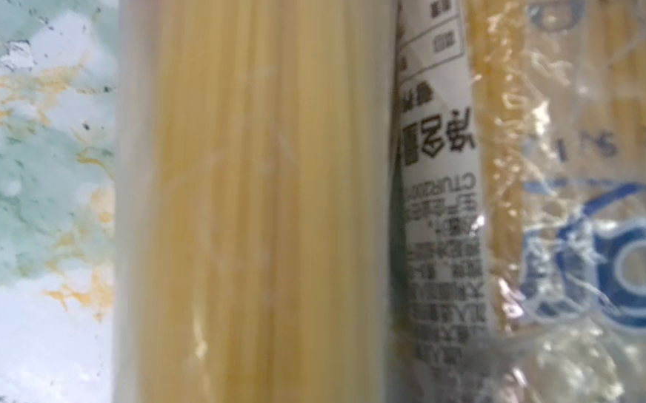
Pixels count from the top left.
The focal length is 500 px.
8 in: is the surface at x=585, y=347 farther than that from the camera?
No
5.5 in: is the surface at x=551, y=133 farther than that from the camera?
No
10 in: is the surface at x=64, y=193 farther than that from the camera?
No
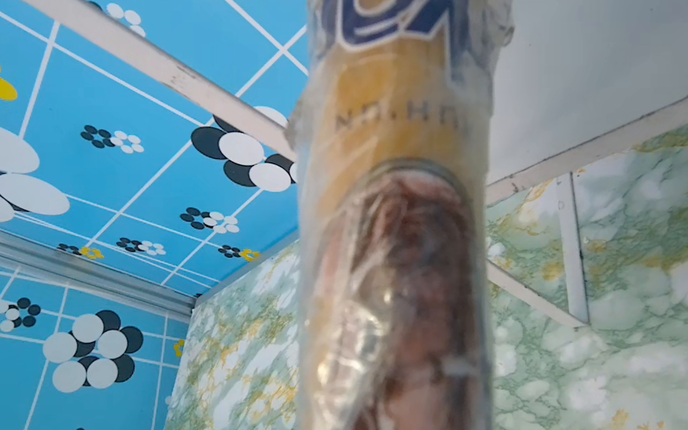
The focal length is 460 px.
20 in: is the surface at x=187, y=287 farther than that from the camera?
Yes
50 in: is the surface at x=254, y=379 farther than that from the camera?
No
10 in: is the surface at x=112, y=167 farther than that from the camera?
Yes
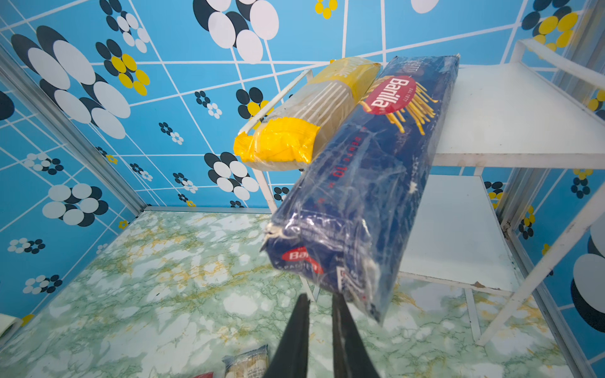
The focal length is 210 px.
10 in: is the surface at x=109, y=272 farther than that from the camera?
Yes
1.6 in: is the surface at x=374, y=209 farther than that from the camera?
Yes
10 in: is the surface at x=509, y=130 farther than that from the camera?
No
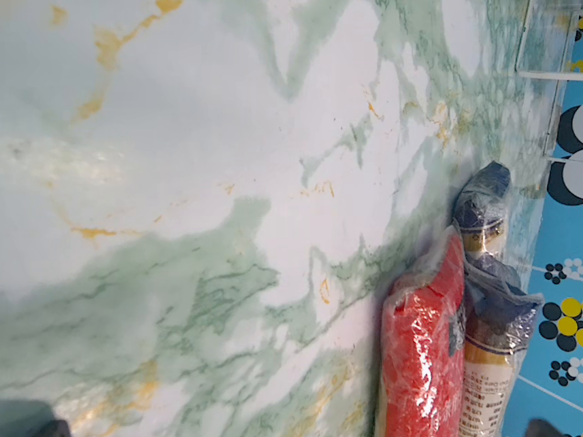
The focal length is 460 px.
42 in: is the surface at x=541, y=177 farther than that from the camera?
No
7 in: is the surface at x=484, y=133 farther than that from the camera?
Yes
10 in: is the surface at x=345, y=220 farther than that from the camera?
No
